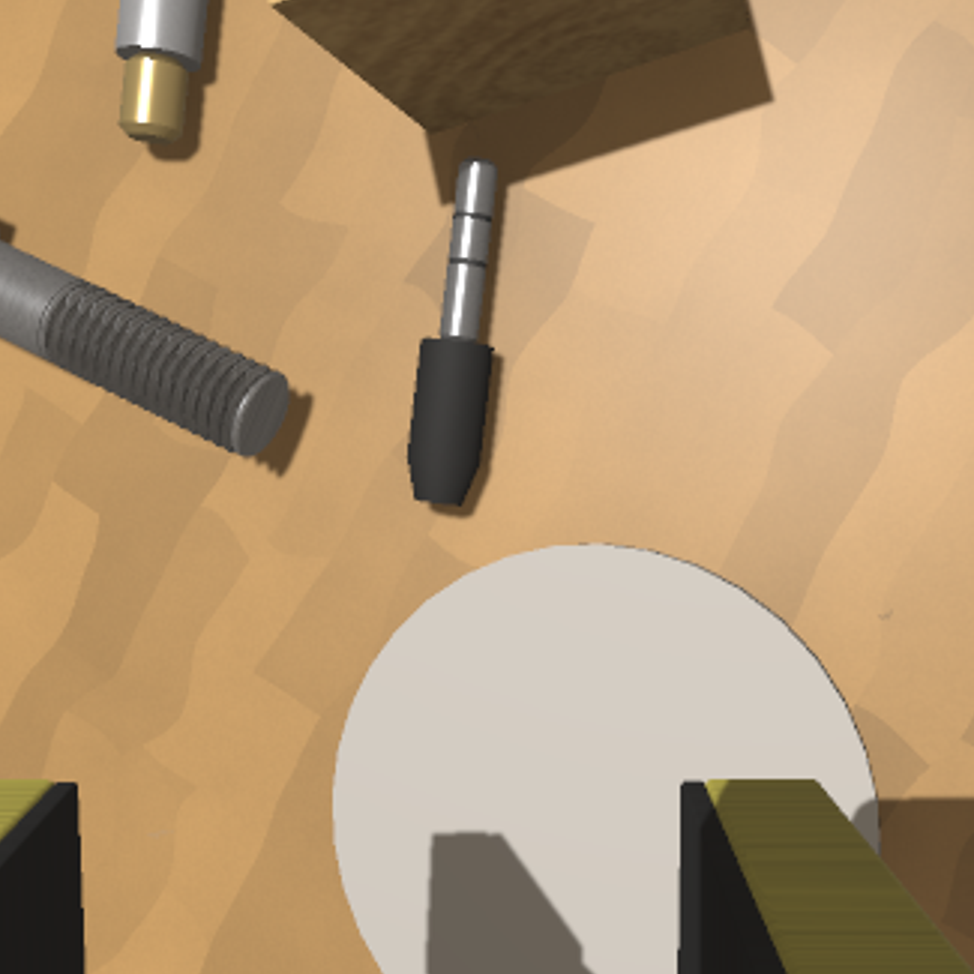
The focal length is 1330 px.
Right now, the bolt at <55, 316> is 14.3 centimetres from the gripper tips.
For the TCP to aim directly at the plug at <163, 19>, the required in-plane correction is 4.7 centimetres to the left and 10.0 centimetres up.
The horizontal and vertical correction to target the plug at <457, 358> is 0.3 centimetres to the right and 4.3 centimetres up.
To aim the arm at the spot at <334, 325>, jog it 1.9 centimetres to the left and 4.8 centimetres up.
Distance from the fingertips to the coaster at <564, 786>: 10.2 centimetres.
